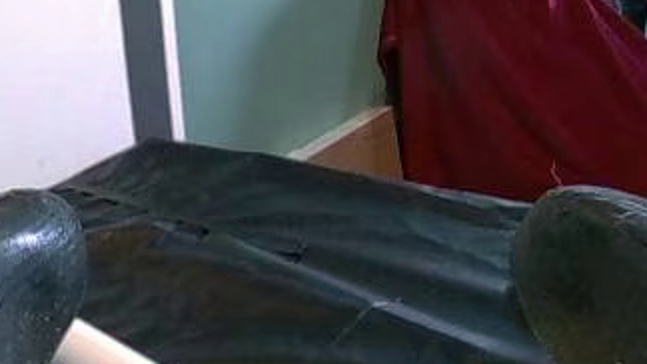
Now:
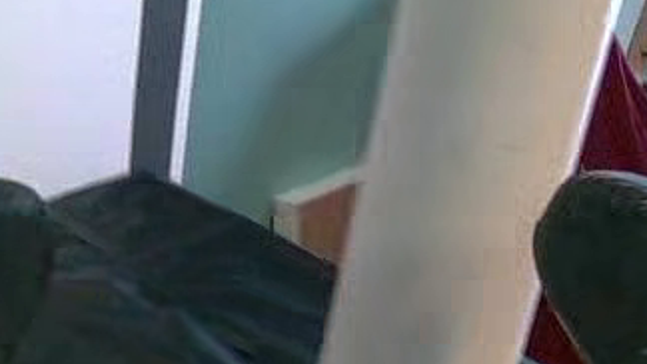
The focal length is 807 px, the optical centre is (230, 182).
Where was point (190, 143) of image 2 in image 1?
[186, 110]
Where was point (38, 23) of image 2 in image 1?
[26, 15]
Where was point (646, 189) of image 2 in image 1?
on the gripper
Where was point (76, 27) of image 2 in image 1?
[62, 15]
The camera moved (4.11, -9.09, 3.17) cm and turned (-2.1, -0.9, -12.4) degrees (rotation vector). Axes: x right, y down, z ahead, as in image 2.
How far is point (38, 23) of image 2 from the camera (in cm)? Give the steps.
Same point in image 1: (26, 15)
Lens distortion: small
With the camera's turn undone = (26, 15) rotated by (2.1, 0.9, 12.4) degrees = (81, -54)
Parallax in y = -54 - 23 = -77 px
Pixels from centre = -54 - 182 = -236 px
Depth = (focal length * move down - pixels from centre * move ahead) / parallax = (807 * (-9.09) - (-236) * 3.17) / (-77) = (-7335.63 - (-748.12)) / (-77) = -6587.51 / (-77) = 85.6 cm
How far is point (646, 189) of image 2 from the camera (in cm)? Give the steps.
Same point in image 1: it moves with the camera, so can't triangulate
Estimated depth: about 8.5 cm
